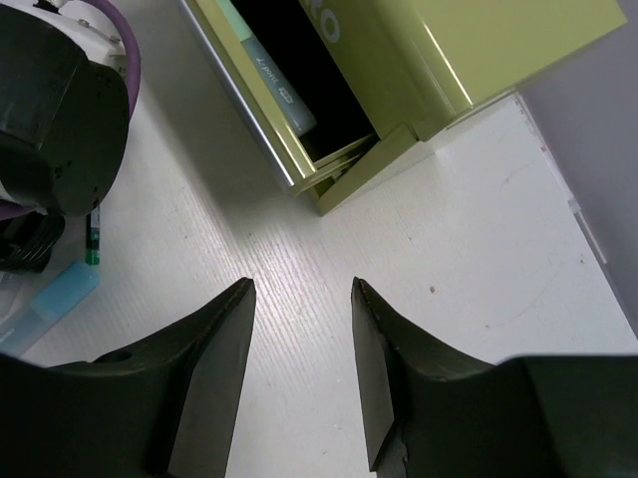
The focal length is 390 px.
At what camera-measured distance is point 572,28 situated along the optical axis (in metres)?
0.201

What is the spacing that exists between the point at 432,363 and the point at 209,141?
1.054 ft

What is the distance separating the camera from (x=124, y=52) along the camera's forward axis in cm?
24.7

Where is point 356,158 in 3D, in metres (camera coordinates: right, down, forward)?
(0.025, -0.059, 0.266)

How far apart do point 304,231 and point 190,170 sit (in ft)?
0.372

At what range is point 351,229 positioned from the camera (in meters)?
0.374

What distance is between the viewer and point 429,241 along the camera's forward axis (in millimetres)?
397

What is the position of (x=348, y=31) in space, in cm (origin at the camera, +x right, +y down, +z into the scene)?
(1.5, -11.4, 20.6)

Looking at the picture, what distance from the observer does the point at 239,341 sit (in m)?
0.122

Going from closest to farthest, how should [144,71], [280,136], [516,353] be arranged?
[280,136]
[144,71]
[516,353]

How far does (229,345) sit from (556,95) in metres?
0.499

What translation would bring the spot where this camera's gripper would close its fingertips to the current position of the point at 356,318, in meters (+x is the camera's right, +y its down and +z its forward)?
(0.019, 0.009, -0.014)

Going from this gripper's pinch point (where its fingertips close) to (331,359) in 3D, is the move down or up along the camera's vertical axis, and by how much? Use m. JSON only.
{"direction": "down", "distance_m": 0.086}

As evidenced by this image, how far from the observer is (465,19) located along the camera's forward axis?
0.181m

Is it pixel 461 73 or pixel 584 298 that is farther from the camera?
pixel 584 298

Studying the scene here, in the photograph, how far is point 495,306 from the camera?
0.408 meters

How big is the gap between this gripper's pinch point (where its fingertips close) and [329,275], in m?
0.212

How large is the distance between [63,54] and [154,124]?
9.53 inches

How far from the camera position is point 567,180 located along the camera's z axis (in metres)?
0.476

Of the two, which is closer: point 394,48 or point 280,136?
point 394,48

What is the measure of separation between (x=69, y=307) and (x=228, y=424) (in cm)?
24.0

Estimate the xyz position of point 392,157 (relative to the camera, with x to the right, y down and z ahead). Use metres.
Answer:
(0.043, -0.051, 0.229)

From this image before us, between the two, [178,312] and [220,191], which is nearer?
[178,312]

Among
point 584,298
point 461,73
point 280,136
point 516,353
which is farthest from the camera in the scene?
point 584,298

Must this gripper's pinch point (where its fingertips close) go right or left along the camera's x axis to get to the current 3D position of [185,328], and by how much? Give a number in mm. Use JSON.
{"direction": "left", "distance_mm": 26}

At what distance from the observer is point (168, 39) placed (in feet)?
1.159

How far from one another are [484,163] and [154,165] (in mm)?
341
